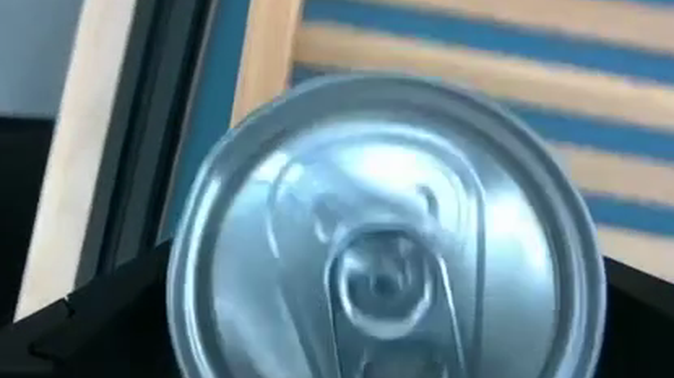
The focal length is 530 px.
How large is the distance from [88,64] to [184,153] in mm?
43

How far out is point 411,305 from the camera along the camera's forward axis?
0.077 m

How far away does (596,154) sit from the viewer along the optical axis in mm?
175

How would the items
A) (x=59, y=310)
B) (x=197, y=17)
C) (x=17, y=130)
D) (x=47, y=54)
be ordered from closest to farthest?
(x=59, y=310) < (x=197, y=17) < (x=17, y=130) < (x=47, y=54)

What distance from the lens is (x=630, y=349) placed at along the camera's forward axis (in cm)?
7.8

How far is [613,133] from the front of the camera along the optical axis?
0.174 meters

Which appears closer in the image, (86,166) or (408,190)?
(408,190)

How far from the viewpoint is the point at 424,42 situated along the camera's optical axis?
0.169 meters

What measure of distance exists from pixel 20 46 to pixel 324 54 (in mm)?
1016

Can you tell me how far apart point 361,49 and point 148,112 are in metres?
0.071

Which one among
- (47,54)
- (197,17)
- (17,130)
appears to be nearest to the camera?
(197,17)

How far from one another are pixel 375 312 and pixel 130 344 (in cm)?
3.5

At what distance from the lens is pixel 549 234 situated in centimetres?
7.8

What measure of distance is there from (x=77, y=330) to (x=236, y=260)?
2.3 cm

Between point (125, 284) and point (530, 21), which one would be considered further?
point (530, 21)

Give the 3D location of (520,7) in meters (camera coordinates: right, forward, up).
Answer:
(0.059, 0.168, 0.058)

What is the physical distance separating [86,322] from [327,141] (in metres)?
0.041

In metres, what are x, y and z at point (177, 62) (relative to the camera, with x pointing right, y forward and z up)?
(-0.050, 0.161, 0.040)

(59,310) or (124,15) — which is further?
(124,15)

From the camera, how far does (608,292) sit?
0.081 metres

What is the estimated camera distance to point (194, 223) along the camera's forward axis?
78mm

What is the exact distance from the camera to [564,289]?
0.253 ft

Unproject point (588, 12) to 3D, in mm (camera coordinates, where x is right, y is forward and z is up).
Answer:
(81, 169, 57)
